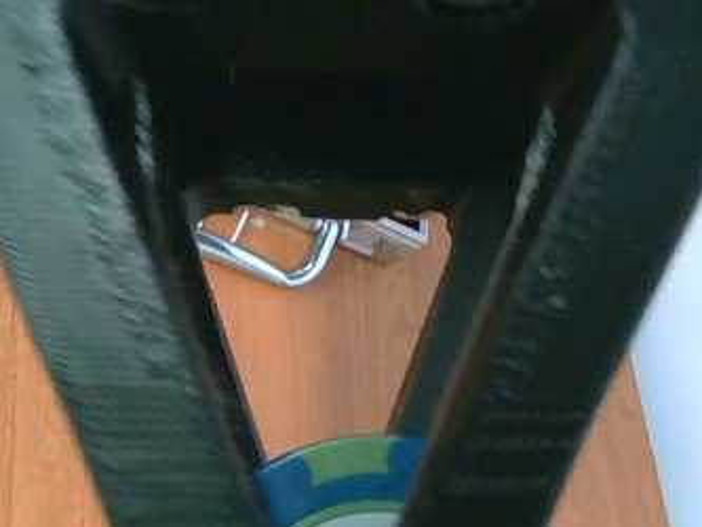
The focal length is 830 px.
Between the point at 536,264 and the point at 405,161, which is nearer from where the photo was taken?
the point at 536,264

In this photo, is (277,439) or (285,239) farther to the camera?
(285,239)

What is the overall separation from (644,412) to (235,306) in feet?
0.99

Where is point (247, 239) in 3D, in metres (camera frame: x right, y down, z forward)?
(-0.048, -0.011, 0.390)

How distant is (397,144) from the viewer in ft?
0.30

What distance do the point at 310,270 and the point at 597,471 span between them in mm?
219

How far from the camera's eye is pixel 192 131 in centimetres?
8.9

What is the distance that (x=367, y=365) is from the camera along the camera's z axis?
407 mm

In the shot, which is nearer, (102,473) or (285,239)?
(102,473)

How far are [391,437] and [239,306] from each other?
301 millimetres

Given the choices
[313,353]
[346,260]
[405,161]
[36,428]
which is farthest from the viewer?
[346,260]

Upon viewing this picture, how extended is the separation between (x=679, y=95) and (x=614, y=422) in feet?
1.60

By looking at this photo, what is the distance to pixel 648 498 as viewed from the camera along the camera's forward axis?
0.50 meters

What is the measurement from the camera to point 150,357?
5.5cm

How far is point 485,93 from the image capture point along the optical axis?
71mm

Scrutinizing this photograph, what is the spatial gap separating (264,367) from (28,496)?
116 millimetres

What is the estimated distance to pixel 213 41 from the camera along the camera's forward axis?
6.3cm

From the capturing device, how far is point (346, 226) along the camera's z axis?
40.9cm

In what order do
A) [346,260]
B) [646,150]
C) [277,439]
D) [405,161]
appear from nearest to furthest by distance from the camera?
[646,150], [405,161], [277,439], [346,260]

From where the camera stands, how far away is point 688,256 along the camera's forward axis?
546mm

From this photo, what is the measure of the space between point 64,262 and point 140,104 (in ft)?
0.06

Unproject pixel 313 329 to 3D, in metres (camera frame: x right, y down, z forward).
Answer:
(-0.018, 0.032, 0.395)

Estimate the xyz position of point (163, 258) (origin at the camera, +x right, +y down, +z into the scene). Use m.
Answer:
(-0.013, 0.000, 0.056)
